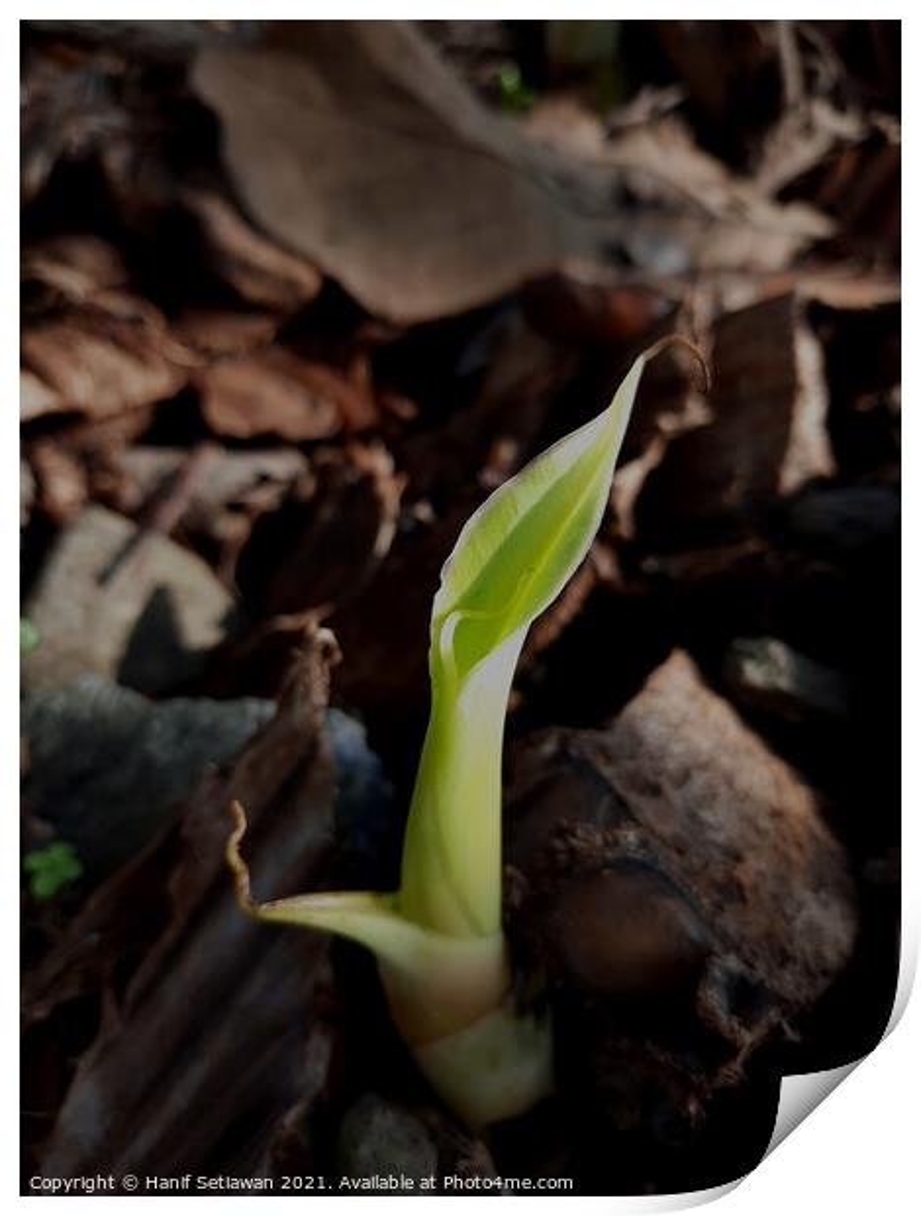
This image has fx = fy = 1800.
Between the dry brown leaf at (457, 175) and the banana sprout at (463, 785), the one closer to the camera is the banana sprout.
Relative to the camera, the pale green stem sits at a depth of 27.7 centimeters.
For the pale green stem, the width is 1.3 centimeters.
